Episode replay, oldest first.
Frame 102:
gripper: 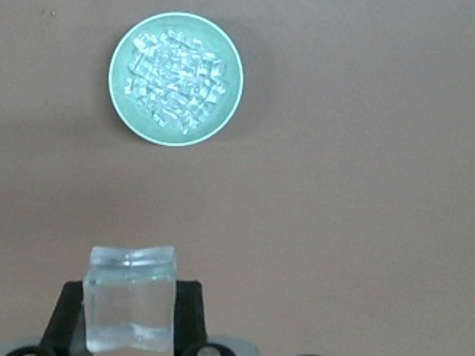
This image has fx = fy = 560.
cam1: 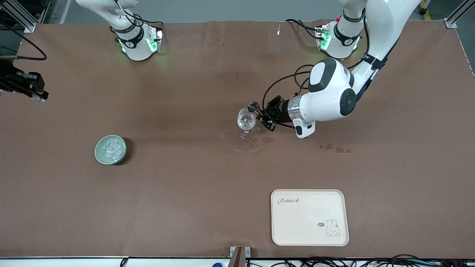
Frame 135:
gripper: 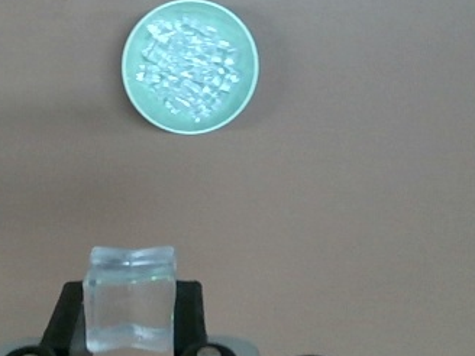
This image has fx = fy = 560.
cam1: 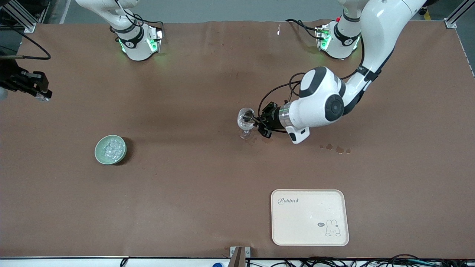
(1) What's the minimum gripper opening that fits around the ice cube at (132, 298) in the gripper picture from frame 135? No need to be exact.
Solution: 23 mm
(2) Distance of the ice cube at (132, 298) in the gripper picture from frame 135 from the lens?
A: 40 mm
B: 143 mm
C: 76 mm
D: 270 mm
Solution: B
